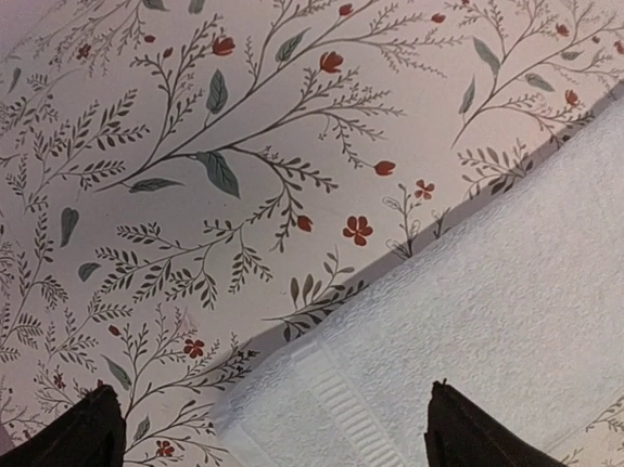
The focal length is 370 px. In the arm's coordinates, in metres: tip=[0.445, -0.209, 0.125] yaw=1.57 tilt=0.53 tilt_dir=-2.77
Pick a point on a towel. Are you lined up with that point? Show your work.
Towel: pixel (507, 310)
Spot straight below the gripper: (317, 320)
Offset right in the picture ~ 0.116 m
Offset up in the picture ~ 0.004 m
Picture right, in the arm's axes = (cos(yaw), sin(yaw)) = (cos(1.57), sin(1.57)) = (0.001, 1.000)
Picture up, in the arm's axes = (-sin(yaw), cos(yaw)) = (-1.000, 0.001)
Move = offset right * picture right + offset up * picture up = 0.116 * (0.001, 1.000) + 0.004 * (-1.000, 0.001) = (-0.004, 0.116) m
New position = tip + move = (0.445, -0.209) + (-0.004, 0.116) = (0.441, -0.093) m
Length of the move = sqrt((-0.004)**2 + 0.116**2) = 0.116 m
Lined up (within 0.02 m)? 0.116 >= 0.02, so no
